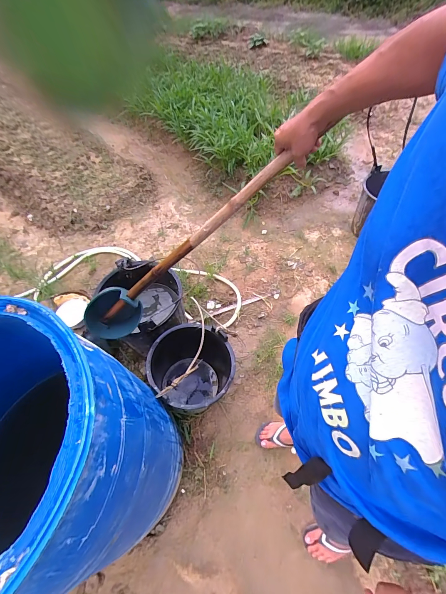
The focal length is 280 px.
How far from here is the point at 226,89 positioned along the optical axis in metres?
2.279

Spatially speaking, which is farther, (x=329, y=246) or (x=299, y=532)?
(x=329, y=246)

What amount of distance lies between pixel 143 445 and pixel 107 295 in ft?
1.756

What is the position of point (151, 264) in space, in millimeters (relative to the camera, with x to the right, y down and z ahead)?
(-334, -150, 1282)

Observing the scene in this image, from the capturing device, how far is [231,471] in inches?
44.69

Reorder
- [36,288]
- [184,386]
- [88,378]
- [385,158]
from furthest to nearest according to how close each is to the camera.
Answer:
[385,158] → [36,288] → [184,386] → [88,378]

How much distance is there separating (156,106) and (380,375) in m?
2.673

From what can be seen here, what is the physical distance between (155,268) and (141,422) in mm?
441

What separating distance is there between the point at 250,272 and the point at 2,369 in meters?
1.249

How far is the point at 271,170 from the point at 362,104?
20.3cm

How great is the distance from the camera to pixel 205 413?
123.7cm

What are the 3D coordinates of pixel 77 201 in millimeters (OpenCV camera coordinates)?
(-1044, -685, 1979)

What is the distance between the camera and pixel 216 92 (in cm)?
228.2

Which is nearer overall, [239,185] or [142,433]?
[142,433]

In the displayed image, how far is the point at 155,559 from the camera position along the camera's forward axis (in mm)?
1021

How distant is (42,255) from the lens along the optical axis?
1.827m

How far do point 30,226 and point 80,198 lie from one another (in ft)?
1.301

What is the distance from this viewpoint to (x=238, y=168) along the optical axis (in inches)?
77.17

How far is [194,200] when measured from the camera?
2.102 meters

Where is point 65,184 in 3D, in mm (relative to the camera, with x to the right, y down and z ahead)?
(-1180, -846, 2071)

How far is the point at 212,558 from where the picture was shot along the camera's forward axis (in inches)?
39.68

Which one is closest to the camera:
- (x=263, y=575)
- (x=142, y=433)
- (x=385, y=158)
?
(x=142, y=433)

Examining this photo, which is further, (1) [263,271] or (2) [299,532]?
(1) [263,271]
